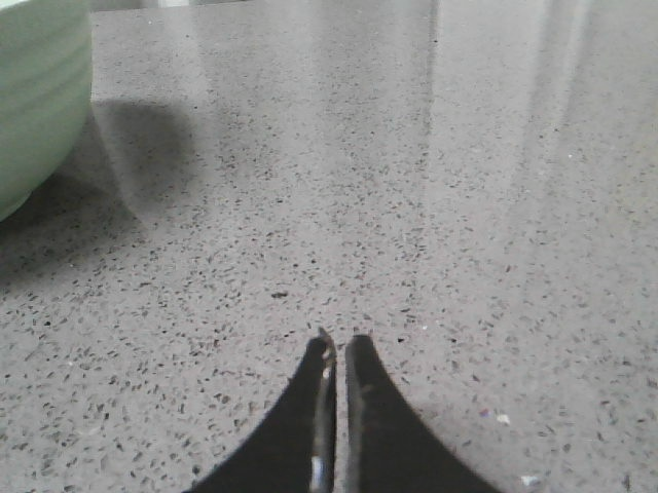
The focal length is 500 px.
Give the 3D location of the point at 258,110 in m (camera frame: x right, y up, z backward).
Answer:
(-0.050, 0.084, -0.336)

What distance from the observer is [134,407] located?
0.512 ft

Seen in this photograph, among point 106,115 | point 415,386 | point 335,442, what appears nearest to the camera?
point 335,442

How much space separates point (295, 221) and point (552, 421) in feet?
0.434

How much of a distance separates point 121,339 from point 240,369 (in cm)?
4.6

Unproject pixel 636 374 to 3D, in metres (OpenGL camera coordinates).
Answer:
(0.094, -0.043, -0.157)

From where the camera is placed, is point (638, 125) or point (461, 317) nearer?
point (461, 317)

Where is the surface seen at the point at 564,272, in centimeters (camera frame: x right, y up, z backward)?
(8.9, -1.4, -19.5)

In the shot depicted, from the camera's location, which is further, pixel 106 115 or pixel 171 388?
pixel 106 115

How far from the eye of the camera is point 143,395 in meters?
0.159

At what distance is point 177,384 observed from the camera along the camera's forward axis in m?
0.162

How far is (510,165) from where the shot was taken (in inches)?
10.33

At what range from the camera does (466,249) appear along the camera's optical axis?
21.0 centimetres

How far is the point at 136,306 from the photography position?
192 millimetres

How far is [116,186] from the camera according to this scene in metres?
0.264

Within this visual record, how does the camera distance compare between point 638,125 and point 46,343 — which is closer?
point 46,343

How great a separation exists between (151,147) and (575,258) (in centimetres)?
23.4

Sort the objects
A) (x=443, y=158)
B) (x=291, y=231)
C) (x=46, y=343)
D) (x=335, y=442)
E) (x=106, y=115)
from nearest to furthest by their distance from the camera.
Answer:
(x=335, y=442) < (x=46, y=343) < (x=291, y=231) < (x=443, y=158) < (x=106, y=115)

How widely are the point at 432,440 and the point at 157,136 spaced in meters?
0.283

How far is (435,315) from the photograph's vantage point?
180 millimetres

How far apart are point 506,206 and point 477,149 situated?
0.188 ft

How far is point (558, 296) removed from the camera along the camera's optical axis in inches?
7.29

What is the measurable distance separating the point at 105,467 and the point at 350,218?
13.6 cm
